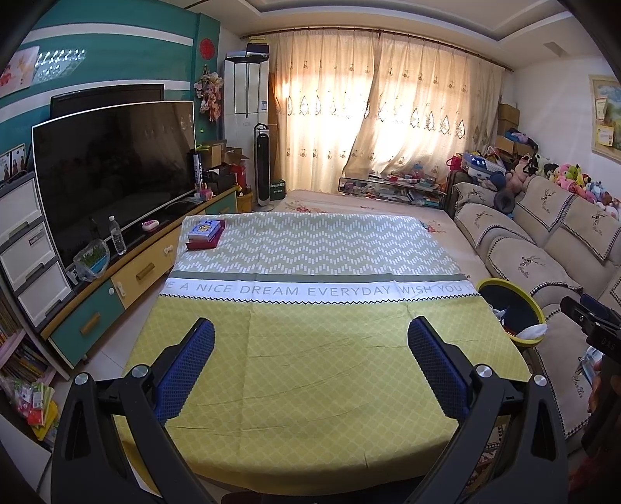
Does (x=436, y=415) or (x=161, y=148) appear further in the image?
(x=161, y=148)

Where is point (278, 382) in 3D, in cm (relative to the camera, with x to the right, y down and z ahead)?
(-3.4, 14.5, 24.5)

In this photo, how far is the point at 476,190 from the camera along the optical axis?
1.821 m

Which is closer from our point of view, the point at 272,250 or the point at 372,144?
the point at 272,250

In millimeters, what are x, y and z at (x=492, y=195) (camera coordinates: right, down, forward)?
(1797, -587, 1757)

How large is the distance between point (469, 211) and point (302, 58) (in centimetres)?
252.5

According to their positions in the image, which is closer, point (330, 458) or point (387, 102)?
point (330, 458)

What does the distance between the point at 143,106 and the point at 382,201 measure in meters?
2.425

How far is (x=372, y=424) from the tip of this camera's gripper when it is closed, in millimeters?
172

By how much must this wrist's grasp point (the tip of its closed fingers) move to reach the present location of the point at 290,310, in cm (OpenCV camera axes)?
(-2.6, 4.6, 21.7)

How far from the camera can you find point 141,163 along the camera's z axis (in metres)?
1.294

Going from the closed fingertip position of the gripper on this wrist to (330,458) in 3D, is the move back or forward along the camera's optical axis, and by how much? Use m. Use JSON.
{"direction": "forward", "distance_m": 0.038}

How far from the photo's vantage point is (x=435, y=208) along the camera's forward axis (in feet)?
7.830

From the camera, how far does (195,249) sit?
47.8cm

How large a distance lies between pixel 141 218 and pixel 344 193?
6.916 feet

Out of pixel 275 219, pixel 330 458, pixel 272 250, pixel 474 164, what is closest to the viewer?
pixel 330 458

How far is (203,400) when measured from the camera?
0.212 m

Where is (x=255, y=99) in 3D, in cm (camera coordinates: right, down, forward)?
(-57.2, -171.9, 217.3)

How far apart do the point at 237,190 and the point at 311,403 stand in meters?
2.291

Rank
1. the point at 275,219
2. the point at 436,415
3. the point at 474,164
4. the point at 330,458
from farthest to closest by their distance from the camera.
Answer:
1. the point at 474,164
2. the point at 275,219
3. the point at 436,415
4. the point at 330,458

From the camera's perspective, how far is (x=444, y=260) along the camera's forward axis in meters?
0.479

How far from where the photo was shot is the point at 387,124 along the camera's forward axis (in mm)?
2429

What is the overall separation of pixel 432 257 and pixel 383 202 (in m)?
2.110

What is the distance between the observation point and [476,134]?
2.126m

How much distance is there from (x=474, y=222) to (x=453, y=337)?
1775 mm

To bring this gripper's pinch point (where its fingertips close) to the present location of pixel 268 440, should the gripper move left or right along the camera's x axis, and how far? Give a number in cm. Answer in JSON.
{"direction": "left", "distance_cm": 4.0}

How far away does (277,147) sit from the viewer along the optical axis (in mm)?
2737
